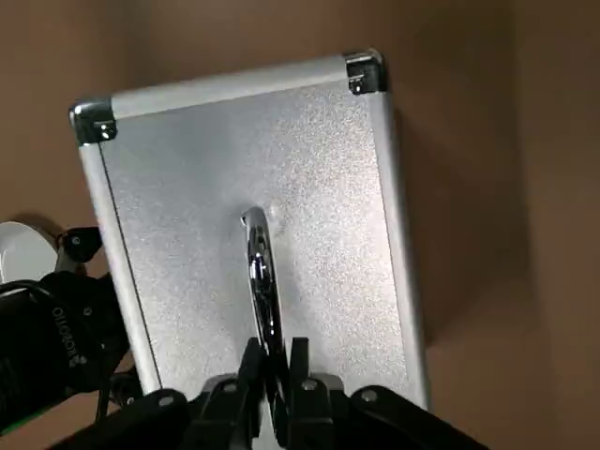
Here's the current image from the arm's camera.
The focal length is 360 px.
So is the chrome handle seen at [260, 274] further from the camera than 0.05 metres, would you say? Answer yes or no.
Yes.

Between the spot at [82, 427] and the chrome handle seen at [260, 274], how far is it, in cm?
Approximately 61.4 centimetres.

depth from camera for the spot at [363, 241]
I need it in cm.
Approximately 16.9 centimetres.

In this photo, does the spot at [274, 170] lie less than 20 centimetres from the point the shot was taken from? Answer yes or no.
Yes.

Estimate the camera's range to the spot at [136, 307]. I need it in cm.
Approximately 17.3 centimetres.

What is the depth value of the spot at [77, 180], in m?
Approximately 0.465 metres.

